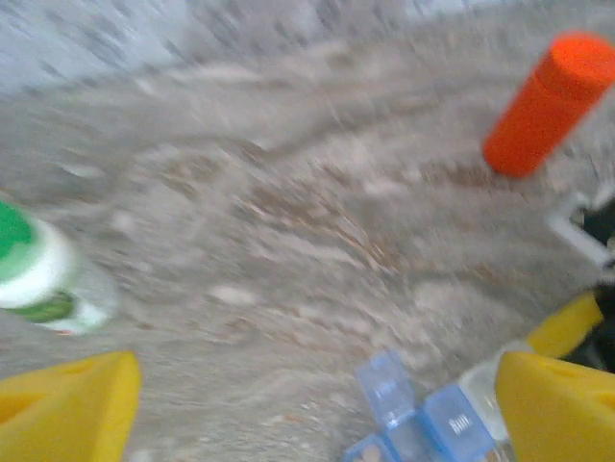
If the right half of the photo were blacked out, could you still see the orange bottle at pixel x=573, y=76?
No

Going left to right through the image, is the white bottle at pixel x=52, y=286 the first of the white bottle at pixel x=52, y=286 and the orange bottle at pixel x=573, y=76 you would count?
Yes

